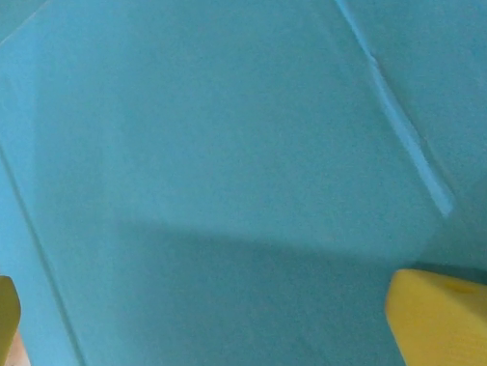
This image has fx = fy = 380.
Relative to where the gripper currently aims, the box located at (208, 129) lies 0.002 metres right and 0.028 metres up.
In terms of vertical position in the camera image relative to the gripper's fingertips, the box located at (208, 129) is further up.
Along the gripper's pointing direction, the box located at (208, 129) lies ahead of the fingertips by 0.037 metres.
